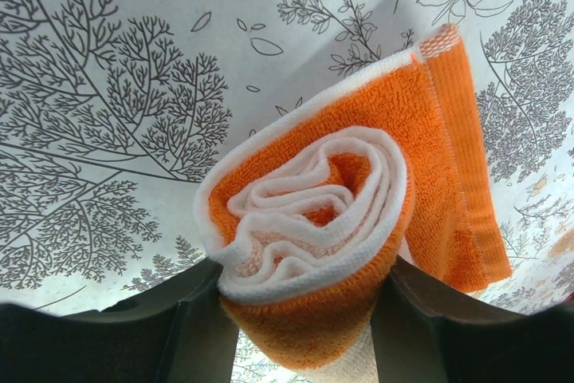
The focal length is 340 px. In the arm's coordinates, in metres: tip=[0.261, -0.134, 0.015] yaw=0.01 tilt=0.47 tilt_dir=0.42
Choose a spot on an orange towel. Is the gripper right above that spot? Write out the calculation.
Orange towel: at (358, 175)
Where the gripper would land: (305, 239)
Offset right in the image: about 0.013 m
Offset up in the image: about 0.040 m
Image right, in the arm's axes = (cos(yaw), sin(yaw)) = (cos(0.01), sin(0.01)) = (1.000, 0.010)
Image up, in the arm's axes = (-sin(yaw), cos(yaw)) = (-0.010, 1.000)
Move = offset right * image right + offset up * image up = 0.013 * (1.000, 0.010) + 0.040 * (-0.010, 1.000) = (0.013, 0.040) m
New position = tip + move = (0.261, -0.134) + (0.013, 0.040) = (0.274, -0.094) m
Distance to move = sqrt(0.013^2 + 0.040^2) = 0.042 m
Lined up (within 0.02 m)? 0.042 >= 0.02, so no
